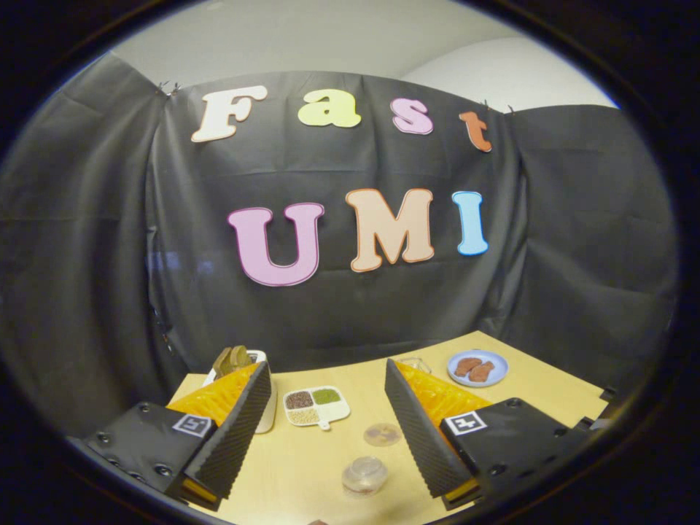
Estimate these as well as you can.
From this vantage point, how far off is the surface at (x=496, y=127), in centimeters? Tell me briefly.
It's about 92.7 cm away.
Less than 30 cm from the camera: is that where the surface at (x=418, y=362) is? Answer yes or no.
no
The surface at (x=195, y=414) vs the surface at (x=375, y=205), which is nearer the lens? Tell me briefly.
The surface at (x=195, y=414) is the nearer one.
